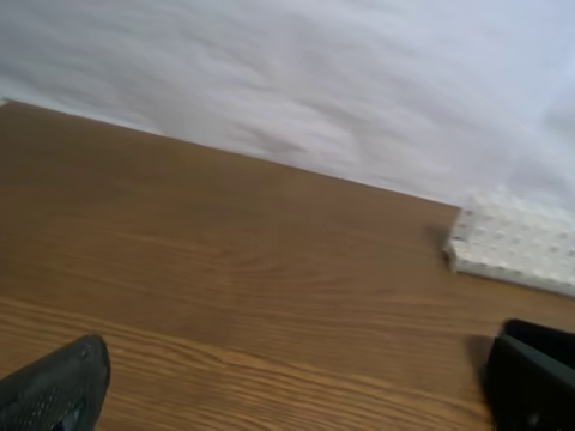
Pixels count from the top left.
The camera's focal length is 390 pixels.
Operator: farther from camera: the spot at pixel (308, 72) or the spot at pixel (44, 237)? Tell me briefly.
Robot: Looks like the spot at pixel (308, 72).
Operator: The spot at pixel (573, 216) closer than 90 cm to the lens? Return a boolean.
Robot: true
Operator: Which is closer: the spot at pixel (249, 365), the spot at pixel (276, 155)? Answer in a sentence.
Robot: The spot at pixel (249, 365) sits closer.
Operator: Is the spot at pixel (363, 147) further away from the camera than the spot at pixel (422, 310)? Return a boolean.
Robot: true
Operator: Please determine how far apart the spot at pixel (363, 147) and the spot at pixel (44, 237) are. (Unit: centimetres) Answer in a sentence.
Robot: It comes to 44.3 cm.
